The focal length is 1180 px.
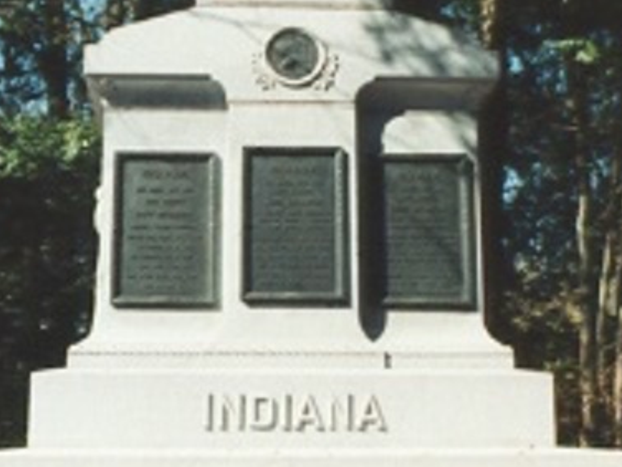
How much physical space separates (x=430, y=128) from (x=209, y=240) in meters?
2.05

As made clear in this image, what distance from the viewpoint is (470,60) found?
9.73 meters

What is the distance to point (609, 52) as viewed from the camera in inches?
589

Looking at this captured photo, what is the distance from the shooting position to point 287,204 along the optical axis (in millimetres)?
9495

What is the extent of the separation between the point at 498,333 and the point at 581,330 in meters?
4.89

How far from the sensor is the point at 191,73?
951 centimetres

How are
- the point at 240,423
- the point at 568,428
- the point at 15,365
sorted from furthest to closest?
the point at 15,365
the point at 568,428
the point at 240,423

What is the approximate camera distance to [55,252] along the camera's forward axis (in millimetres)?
22469

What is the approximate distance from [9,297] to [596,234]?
11091 millimetres

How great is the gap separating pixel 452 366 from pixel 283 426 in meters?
1.41

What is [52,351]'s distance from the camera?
867 inches

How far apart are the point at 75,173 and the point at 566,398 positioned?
8.48 m

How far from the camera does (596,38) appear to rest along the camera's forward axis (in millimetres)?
18743

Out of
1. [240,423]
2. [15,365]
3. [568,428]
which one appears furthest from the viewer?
[15,365]

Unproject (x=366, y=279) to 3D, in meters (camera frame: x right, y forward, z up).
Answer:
(0.44, 9.47, -0.36)

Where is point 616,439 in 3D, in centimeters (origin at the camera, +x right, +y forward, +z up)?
(463, 1800, -313)

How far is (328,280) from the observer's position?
935 cm

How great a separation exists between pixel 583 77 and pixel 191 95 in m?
12.4

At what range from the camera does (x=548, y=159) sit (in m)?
22.8

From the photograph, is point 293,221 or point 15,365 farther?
point 15,365

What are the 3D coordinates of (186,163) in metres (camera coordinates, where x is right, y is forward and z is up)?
(-1.01, 9.55, 0.57)

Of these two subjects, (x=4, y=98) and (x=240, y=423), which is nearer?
(x=240, y=423)

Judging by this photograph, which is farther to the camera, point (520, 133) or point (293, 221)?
point (520, 133)
